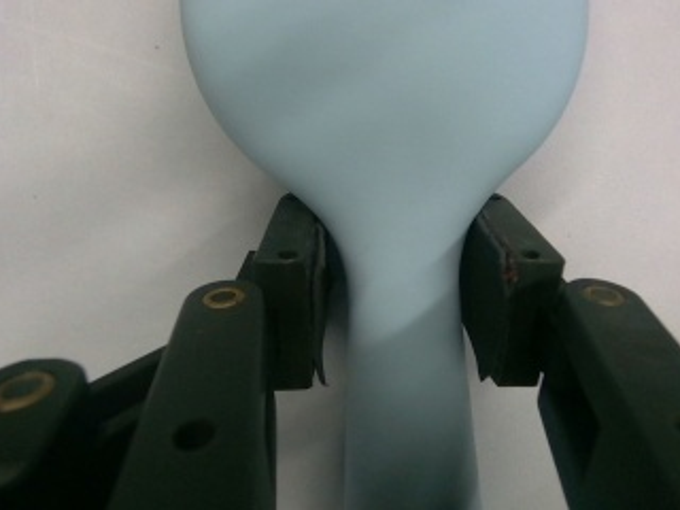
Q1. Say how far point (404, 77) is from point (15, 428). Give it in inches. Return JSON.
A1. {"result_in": 2.6}

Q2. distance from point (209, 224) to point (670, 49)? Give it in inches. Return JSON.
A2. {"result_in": 4.8}

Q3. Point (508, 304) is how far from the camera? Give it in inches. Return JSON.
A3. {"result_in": 2.7}

